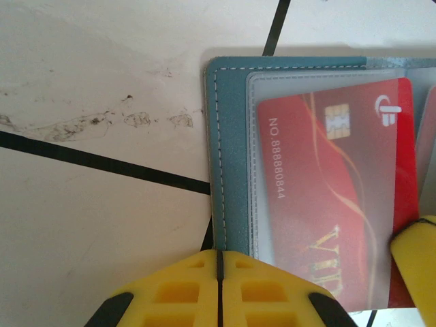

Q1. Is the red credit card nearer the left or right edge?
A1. right

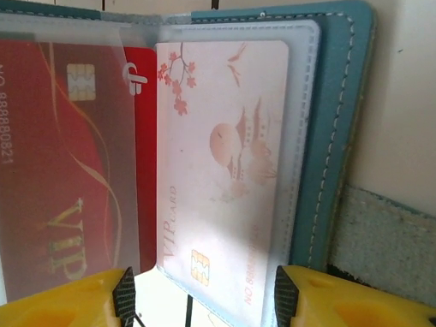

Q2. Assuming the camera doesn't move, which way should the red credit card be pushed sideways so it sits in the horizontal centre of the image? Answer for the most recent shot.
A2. right

